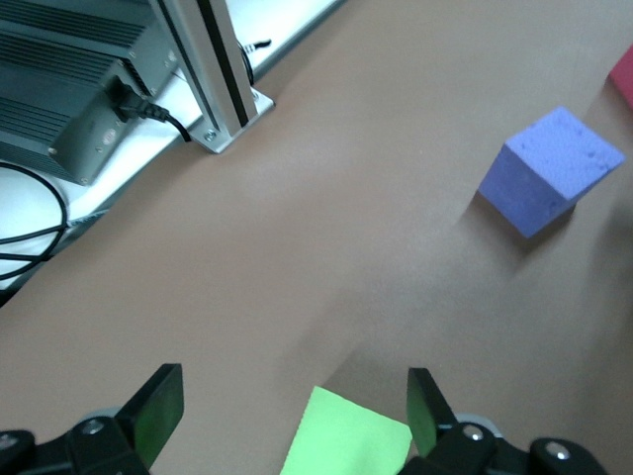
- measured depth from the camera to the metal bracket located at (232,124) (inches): 14
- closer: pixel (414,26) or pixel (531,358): pixel (531,358)
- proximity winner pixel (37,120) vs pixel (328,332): pixel (328,332)
